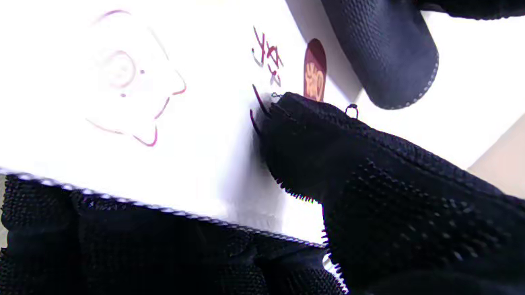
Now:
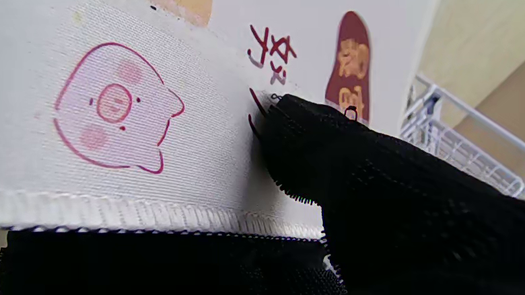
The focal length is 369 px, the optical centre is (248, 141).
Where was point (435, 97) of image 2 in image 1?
hidden
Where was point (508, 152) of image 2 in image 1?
hidden
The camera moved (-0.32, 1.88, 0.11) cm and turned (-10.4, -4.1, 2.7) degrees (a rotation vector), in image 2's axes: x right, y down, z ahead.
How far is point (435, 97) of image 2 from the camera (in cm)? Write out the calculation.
In image 1: hidden, so can't triangulate
Depth ≈ 27.1 cm
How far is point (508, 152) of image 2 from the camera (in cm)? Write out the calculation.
In image 1: hidden, so can't triangulate
Depth ≈ 44.1 cm
